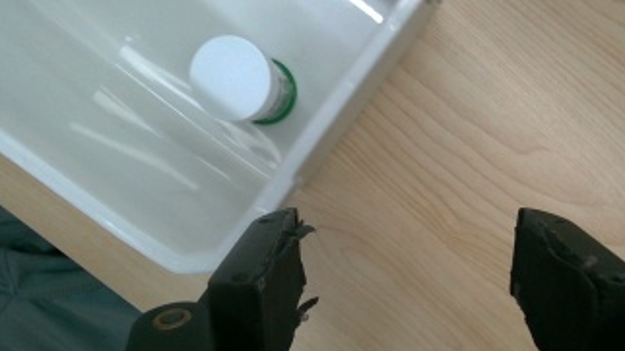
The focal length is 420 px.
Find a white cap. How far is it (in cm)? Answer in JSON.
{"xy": [233, 76], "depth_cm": 20.1}
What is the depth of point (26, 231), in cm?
40.1
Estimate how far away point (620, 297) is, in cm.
6.8
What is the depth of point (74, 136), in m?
0.180
